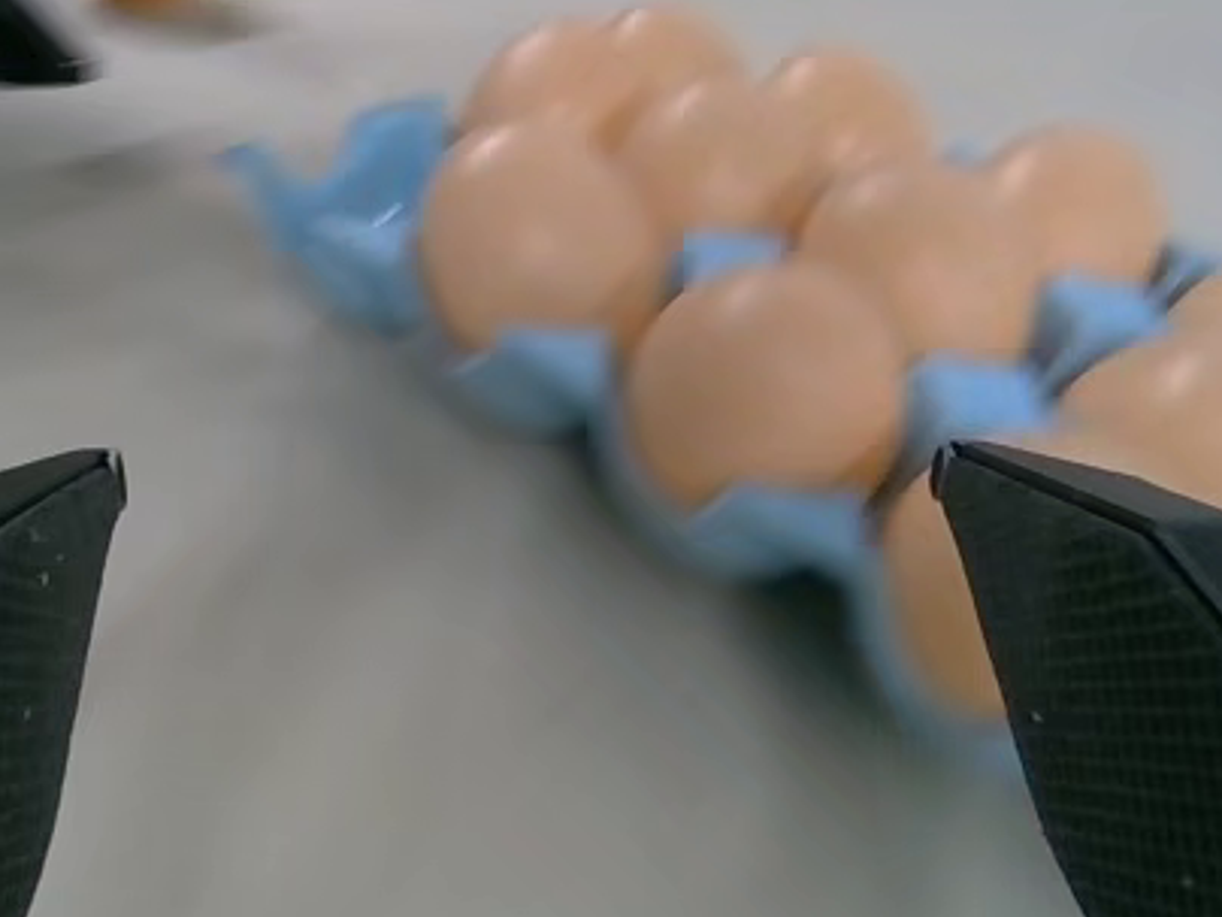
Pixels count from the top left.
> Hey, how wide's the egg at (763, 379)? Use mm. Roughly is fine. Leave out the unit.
40
